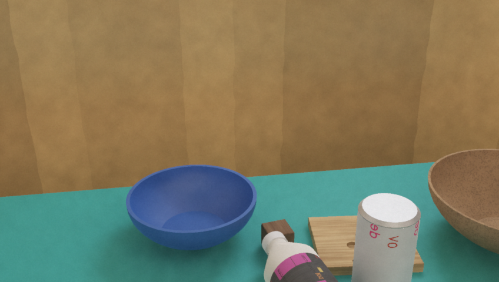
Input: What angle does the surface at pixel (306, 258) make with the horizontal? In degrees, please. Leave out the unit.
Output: 9
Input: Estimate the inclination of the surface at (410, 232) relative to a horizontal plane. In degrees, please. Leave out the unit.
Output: 90
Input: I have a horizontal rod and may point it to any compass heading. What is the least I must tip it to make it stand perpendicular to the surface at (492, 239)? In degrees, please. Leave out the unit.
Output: 25
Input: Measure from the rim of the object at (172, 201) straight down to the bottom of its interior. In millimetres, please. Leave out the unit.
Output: 53
